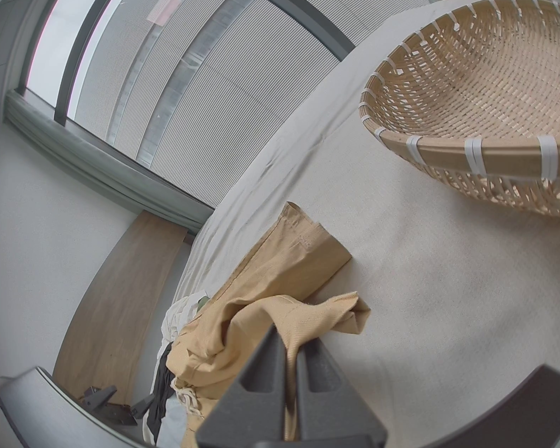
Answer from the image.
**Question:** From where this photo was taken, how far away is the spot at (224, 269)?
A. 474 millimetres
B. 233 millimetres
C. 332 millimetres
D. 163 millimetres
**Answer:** A

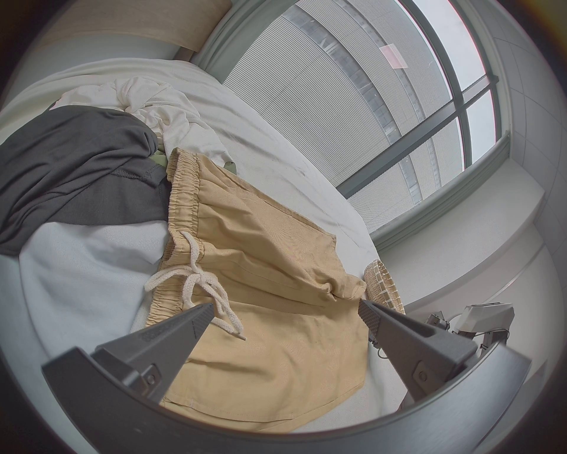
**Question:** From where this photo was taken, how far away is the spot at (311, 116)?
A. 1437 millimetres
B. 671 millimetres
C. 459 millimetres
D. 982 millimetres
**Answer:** D

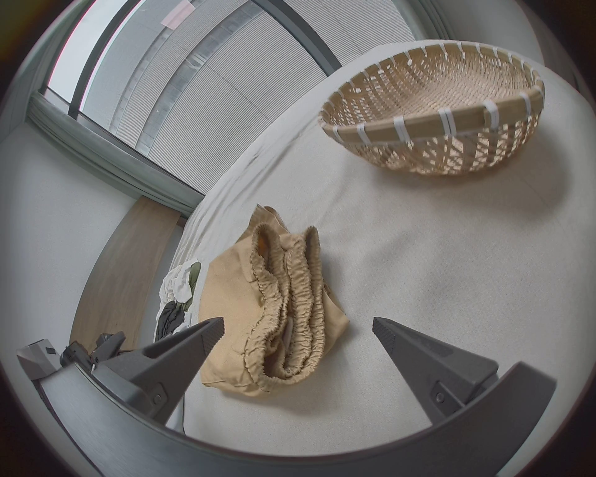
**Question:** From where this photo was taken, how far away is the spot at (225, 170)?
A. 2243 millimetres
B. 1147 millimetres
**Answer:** B

